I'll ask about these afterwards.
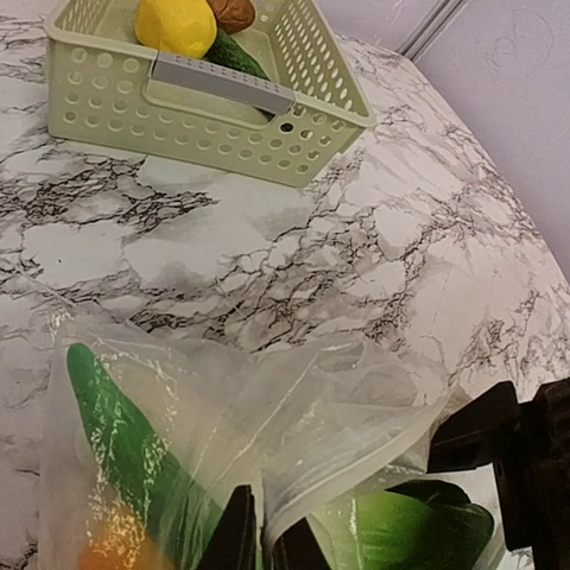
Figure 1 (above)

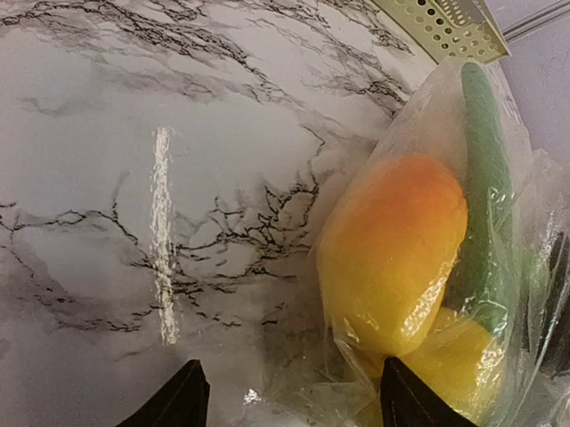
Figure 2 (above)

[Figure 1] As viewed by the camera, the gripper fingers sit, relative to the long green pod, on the right.
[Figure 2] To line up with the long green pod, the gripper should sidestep right.
